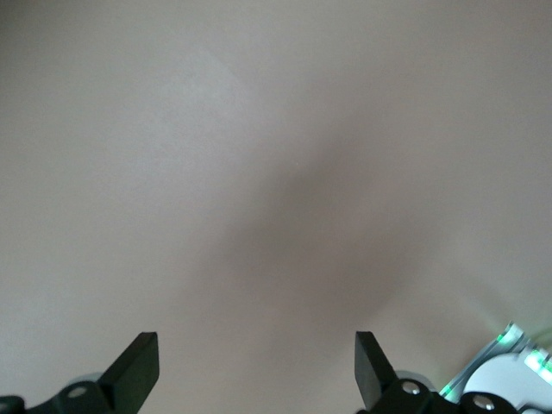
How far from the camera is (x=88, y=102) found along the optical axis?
0.428m

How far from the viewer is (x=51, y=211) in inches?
17.85

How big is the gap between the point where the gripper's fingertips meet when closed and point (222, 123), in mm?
350

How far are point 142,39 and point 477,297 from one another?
0.653m

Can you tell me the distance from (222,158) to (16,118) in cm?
26.3

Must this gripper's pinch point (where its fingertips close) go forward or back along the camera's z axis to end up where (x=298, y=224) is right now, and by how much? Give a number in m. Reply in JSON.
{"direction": "forward", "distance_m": 0.340}

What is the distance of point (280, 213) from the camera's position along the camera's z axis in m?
0.497

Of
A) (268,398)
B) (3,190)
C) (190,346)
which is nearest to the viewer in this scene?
(3,190)

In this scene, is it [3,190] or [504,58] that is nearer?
[3,190]

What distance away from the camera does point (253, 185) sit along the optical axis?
48.2 centimetres

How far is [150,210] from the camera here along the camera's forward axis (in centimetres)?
47.1

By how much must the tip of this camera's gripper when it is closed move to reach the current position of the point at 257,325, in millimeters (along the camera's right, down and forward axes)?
(-24, 122, 370)

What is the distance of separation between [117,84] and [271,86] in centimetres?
19.9

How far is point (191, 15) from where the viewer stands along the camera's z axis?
421mm

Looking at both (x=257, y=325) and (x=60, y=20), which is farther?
(x=257, y=325)

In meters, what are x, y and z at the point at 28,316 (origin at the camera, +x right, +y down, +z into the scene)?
(-0.364, 0.154, 0.483)

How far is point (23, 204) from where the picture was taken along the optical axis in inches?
17.59

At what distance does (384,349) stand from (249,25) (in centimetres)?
54.8

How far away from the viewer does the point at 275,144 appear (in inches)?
18.58

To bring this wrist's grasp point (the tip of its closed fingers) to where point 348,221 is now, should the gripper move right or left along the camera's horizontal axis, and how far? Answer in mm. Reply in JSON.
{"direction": "right", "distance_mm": 118}

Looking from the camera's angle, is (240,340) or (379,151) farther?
(240,340)

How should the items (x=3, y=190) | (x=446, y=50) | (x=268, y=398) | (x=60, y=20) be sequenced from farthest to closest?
1. (x=268, y=398)
2. (x=446, y=50)
3. (x=3, y=190)
4. (x=60, y=20)

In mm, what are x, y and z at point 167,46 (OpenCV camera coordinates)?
(-142, -211, 425)

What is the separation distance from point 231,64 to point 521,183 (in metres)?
0.488

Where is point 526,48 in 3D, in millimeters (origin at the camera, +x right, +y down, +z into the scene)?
(363, -238, 487)

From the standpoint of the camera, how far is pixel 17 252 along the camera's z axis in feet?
1.509

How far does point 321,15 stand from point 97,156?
352 millimetres
